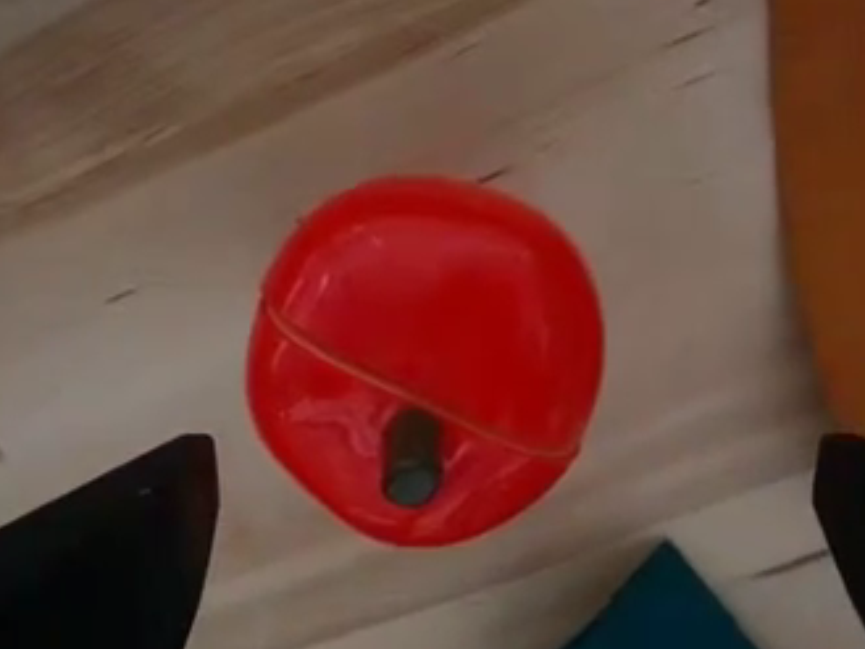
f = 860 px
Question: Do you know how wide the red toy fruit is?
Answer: Around 5.0 centimetres, I'd say.

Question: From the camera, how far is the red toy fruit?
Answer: Depth: 11.8 centimetres.

